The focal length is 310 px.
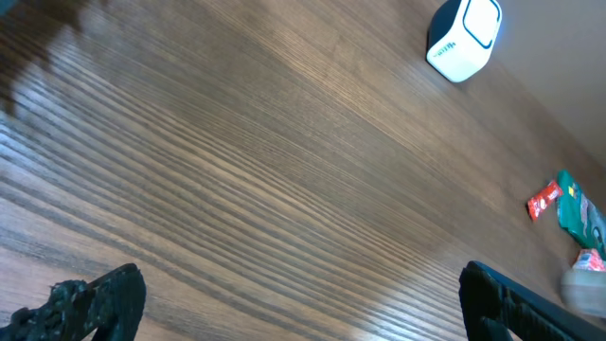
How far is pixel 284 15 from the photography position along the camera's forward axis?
1.129 feet

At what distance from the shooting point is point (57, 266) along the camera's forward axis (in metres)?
0.175

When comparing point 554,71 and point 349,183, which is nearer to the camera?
point 349,183

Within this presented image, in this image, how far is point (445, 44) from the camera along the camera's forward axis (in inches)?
18.27

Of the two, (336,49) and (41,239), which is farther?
(336,49)

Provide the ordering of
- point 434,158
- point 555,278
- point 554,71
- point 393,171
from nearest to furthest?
point 393,171, point 434,158, point 555,278, point 554,71

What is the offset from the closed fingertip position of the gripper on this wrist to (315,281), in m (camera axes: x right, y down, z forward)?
(0.011, 0.060, 0.167)

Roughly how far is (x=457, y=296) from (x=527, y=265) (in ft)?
0.645

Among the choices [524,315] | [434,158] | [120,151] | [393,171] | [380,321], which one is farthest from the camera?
[434,158]

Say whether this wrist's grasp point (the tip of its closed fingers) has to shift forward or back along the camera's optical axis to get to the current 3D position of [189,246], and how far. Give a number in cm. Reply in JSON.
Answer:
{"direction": "forward", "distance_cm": 12.2}

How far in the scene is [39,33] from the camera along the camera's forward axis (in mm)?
207

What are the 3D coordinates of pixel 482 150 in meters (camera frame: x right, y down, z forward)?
(0.292, -0.035, 0.501)

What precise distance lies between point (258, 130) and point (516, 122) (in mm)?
585

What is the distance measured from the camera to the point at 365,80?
1.275ft

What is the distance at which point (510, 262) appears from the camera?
1.447 ft

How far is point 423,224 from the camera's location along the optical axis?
1.186 ft

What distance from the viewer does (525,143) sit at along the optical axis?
24.10 inches

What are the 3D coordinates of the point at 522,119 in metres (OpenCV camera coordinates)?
(0.458, -0.108, 0.640)

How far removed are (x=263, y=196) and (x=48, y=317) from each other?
198mm

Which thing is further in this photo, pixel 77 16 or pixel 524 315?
pixel 77 16

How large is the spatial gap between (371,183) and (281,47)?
0.572 ft

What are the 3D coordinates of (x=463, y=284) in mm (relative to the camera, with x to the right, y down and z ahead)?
(48, 34, 92)

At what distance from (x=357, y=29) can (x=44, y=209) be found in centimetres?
39.0

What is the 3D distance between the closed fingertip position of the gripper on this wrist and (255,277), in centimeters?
15.2

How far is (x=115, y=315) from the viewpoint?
8.1 centimetres

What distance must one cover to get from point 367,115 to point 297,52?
0.358 feet

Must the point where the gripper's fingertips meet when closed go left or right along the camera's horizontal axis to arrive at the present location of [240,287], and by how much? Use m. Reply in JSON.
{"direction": "left", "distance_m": 0.046}
